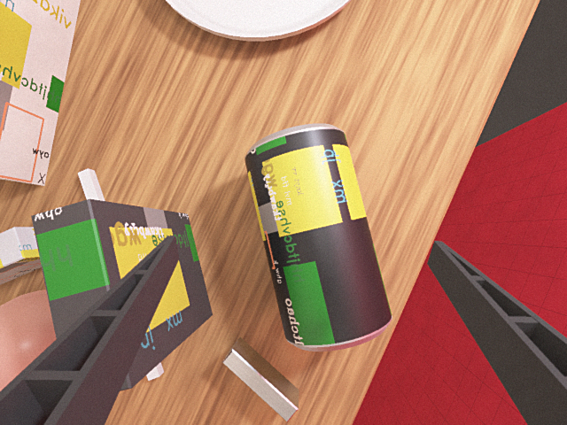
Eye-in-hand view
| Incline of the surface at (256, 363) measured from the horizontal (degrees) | 90 degrees |
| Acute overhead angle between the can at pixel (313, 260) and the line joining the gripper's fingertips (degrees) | 76 degrees |
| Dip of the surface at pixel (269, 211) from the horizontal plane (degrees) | 44 degrees |
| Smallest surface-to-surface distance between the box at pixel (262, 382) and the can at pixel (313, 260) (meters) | 0.033 m |
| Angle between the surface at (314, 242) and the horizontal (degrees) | 4 degrees |
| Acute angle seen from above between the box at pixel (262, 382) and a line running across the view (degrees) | 40 degrees |
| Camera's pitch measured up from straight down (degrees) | 5 degrees |
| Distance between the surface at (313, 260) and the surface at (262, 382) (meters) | 0.097 m |
